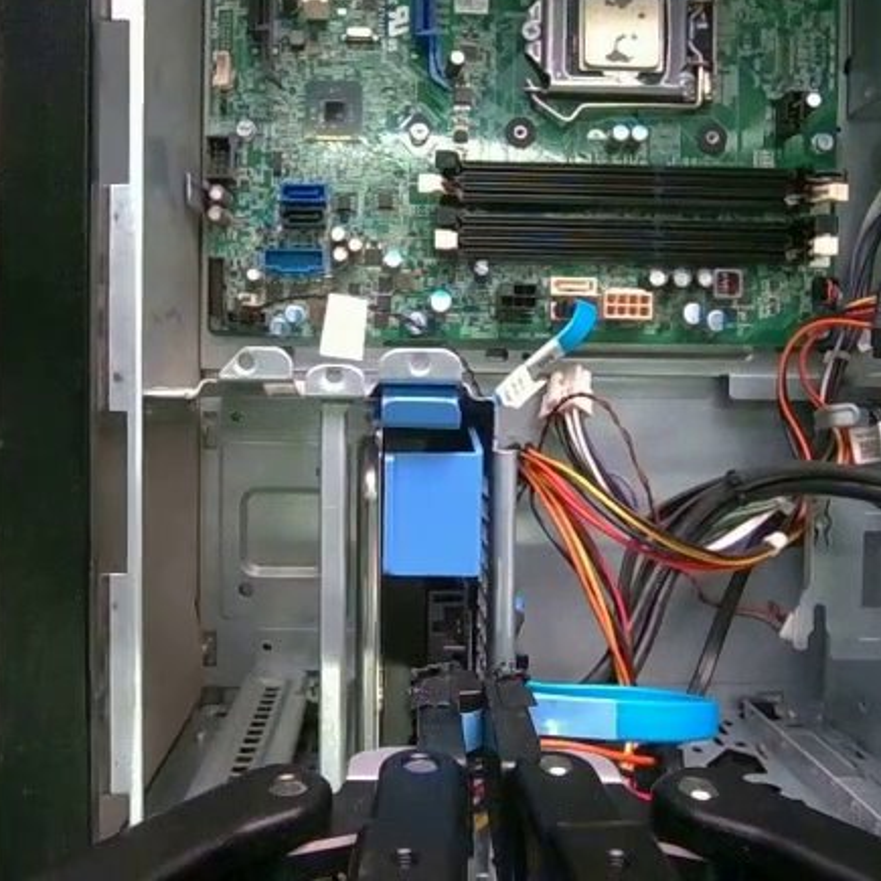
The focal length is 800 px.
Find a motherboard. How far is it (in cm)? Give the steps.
Position in the image: (485, 120)
Endpoints: (205, 127), (837, 127)
Size in the image = 837 - 205 = 632 px
True size ~ 25.2 cm
Depth = focal length * true size / size in the image = 800 * 25.2 / 632 = 31.9 cm
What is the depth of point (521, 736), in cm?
13.0
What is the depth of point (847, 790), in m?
0.25
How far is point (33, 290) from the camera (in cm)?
15.4
